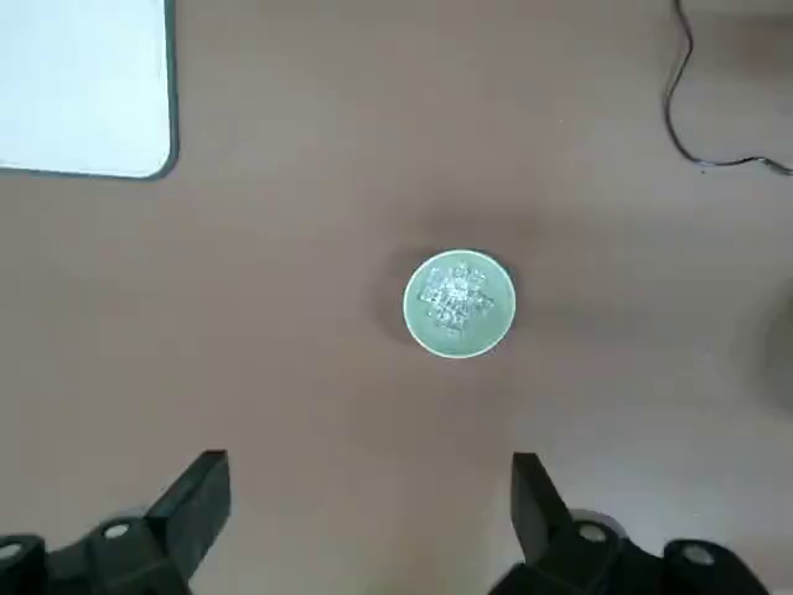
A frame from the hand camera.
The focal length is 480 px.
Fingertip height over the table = 415mm
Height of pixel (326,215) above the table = 0mm
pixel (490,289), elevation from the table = 38mm
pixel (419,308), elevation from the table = 33mm
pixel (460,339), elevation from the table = 47mm
